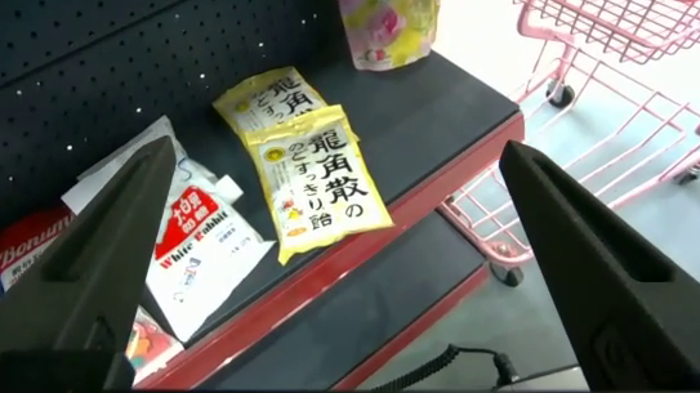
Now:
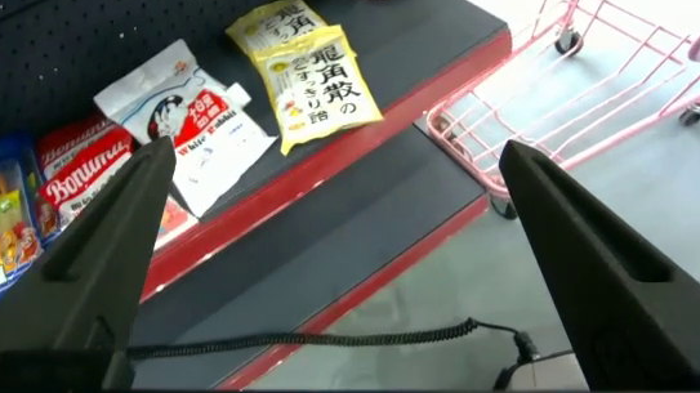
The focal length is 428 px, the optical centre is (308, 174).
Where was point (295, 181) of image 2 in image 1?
[295, 292]
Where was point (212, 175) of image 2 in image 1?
[199, 293]
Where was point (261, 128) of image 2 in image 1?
[255, 231]
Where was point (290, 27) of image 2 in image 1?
[286, 105]
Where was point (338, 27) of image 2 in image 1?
[338, 108]
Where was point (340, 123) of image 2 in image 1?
[346, 229]
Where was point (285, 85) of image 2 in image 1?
[282, 179]
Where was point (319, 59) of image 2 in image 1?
[319, 148]
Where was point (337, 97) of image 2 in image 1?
[341, 196]
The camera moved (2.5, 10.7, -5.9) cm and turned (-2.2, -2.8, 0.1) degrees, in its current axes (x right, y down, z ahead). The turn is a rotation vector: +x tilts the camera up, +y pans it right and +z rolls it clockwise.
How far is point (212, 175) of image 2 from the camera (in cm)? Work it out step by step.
In image 1: (199, 293)
Lens distortion: small
With the camera's turn undone = (199, 293) rotated by (2.2, 2.8, -0.1) degrees = (222, 274)
Shift in y = 274 − 175 = 99 px
Pixels from centre = 274 − 174 = 100 px
Depth = (focal length × move down − pixels from centre × move ahead) ÷ shift = (428 × 10.7 − 100 × (-5.9)) ÷ 99 = (4579.6 − (-590)) ÷ 99 = 5169.6 ÷ 99 = 52.2 cm
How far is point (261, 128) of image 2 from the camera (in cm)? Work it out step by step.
In image 1: (255, 231)
Lens distortion: small
With the camera's turn undone = (255, 231) rotated by (2.2, 2.8, -0.1) degrees = (276, 214)
Shift in y = 214 − 128 = 86 px
Pixels from centre = 214 − 174 = 40 px
Depth = (focal length × move down − pixels from centre × move ahead) ÷ shift = (428 × 10.7 − 40 × (-5.9)) ÷ 86 = (4579.6 − (-236)) ÷ 86 = 4815.6 ÷ 86 = 56.0 cm
